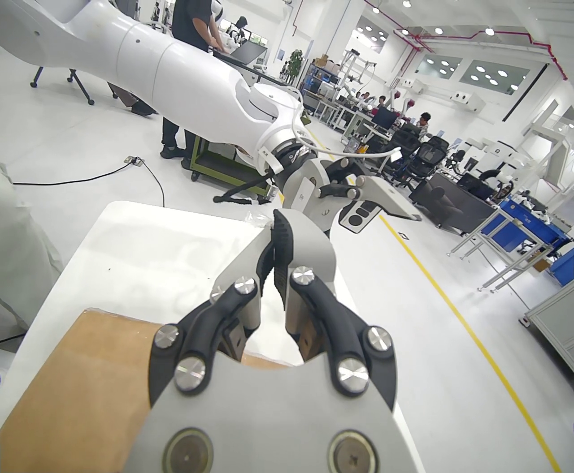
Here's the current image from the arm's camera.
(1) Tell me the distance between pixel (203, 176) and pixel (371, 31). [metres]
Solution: Roughly 6.220 m.
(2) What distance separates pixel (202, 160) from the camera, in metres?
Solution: Roughly 1.628 m.
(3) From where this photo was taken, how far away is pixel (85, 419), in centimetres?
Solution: Roughly 13.0 cm.
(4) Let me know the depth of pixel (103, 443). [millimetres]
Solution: Roughly 124 mm.
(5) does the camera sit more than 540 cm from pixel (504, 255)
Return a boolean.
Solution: False
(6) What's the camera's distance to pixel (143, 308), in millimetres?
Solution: Roughly 353 mm.
